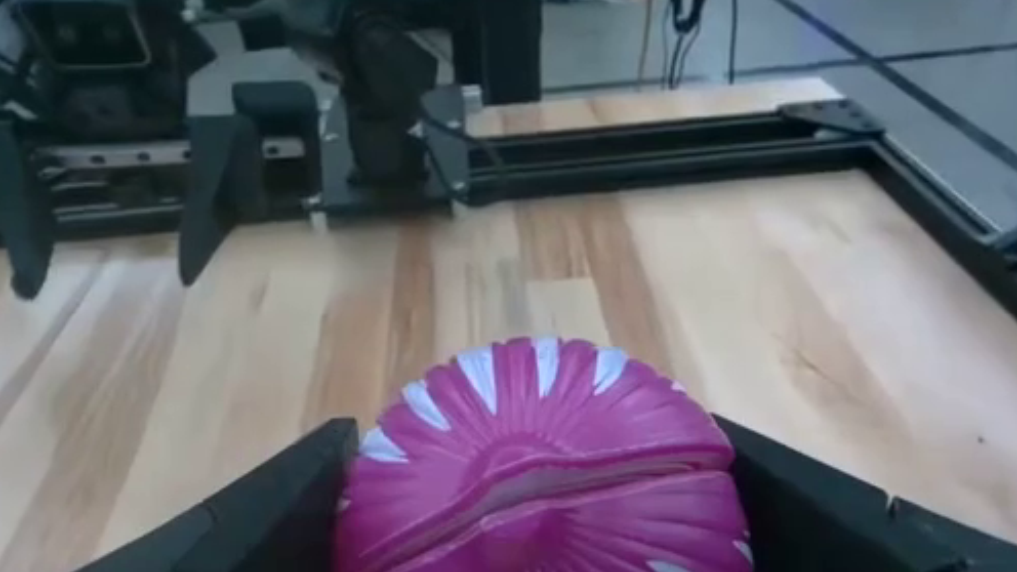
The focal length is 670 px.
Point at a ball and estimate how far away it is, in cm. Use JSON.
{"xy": [546, 560], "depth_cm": 6.9}
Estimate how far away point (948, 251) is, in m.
0.422
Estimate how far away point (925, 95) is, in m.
2.475
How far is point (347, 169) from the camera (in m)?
0.520
